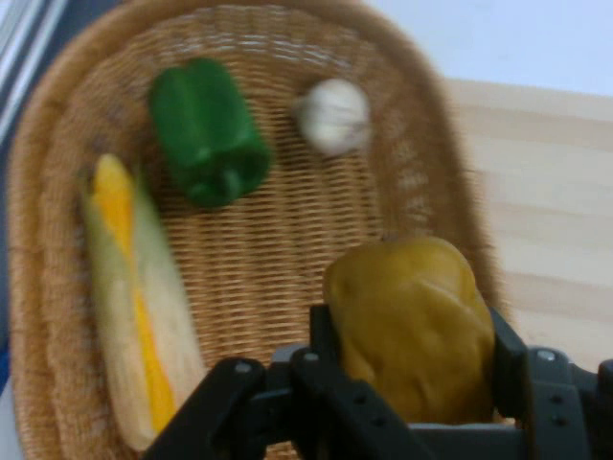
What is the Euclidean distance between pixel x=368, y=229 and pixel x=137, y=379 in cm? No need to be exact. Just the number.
17

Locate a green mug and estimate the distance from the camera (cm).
Not in view

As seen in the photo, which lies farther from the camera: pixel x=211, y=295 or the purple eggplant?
Purple eggplant not found

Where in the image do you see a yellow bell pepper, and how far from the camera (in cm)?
x=411, y=320, 15 centimetres

